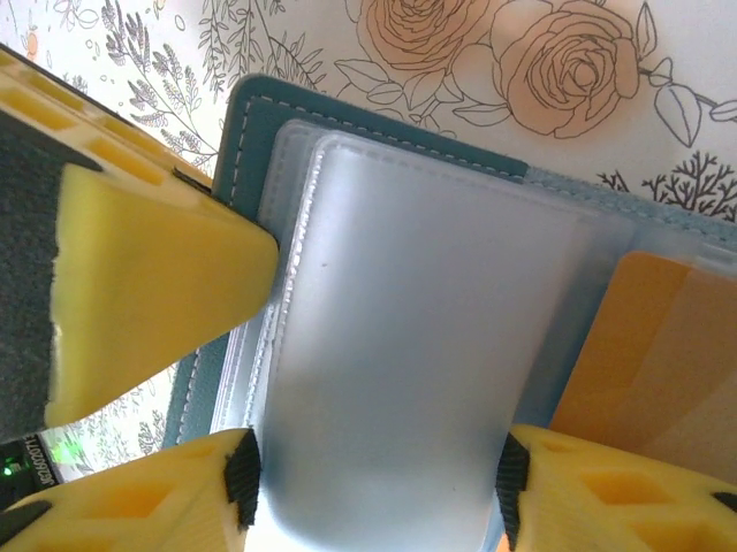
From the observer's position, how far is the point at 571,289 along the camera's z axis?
0.259 ft

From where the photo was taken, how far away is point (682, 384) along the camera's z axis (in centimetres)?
7.6

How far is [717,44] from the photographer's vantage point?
3.05 inches

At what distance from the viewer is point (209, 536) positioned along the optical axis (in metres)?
0.066

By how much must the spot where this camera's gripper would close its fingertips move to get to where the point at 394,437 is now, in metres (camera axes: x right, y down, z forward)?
(0.003, -0.005, -0.009)

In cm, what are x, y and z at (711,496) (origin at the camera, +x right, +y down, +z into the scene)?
(4.7, 3.0, 6.1)

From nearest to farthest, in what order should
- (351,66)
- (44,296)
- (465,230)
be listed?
(44,296) → (465,230) → (351,66)

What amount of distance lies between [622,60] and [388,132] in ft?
0.159

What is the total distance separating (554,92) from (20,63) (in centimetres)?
9.9

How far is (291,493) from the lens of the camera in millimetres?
90

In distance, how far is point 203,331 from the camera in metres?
0.072

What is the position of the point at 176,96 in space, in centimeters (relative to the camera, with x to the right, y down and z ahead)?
(-7.5, -6.9, 17.2)

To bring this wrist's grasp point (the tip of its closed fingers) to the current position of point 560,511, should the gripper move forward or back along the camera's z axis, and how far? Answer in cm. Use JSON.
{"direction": "back", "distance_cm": 3.0}

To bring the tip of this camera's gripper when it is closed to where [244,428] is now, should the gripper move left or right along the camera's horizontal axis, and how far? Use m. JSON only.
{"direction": "left", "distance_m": 0.026}

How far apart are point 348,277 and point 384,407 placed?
2.5 cm

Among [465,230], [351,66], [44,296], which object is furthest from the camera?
[351,66]

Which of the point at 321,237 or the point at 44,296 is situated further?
the point at 321,237

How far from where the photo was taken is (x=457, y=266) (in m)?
0.076

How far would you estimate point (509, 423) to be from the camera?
0.085 metres

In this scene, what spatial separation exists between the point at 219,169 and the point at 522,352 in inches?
2.44

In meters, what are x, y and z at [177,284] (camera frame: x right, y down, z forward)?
(-0.027, 0.001, 0.063)

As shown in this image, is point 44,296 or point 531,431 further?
point 531,431

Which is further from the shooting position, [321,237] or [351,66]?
[351,66]

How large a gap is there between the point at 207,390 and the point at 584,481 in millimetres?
71

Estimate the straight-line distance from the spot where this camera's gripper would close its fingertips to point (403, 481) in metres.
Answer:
0.009

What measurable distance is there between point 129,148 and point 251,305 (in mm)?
32

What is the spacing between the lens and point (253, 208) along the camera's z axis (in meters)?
0.080
